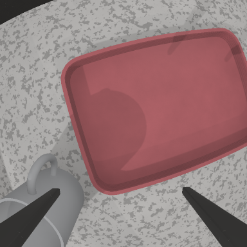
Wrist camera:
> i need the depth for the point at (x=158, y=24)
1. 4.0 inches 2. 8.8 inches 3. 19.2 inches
2.
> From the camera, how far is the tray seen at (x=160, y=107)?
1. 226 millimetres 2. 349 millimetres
1.
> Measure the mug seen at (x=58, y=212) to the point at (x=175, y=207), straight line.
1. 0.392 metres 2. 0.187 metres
2.
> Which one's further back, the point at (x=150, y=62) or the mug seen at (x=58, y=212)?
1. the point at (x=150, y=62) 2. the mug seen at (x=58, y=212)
1.
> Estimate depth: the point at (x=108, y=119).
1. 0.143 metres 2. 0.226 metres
2.
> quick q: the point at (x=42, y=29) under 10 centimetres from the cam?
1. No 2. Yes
1.
